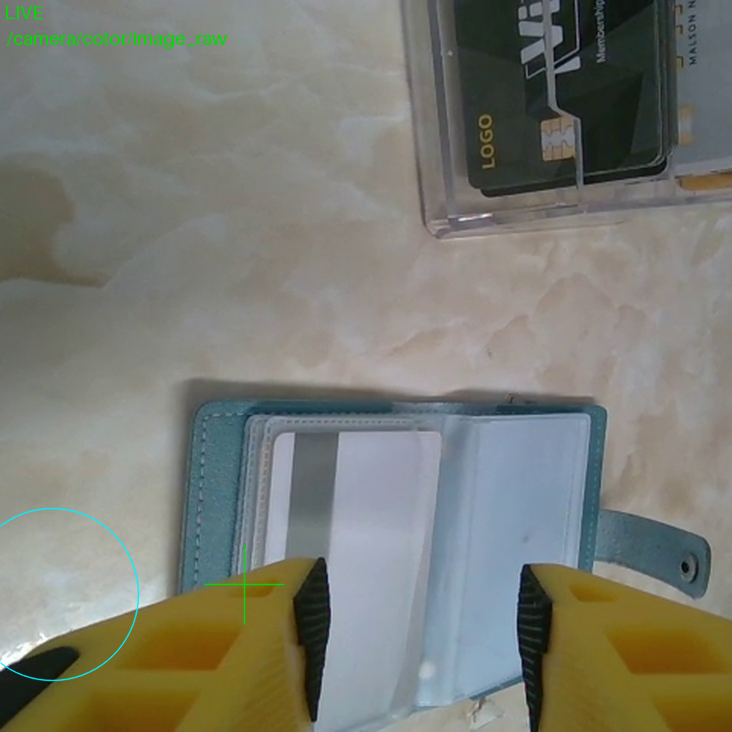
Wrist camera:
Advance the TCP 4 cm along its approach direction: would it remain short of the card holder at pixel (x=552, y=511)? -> yes
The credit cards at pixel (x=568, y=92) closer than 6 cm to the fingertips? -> no
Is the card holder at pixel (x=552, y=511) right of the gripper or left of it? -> right
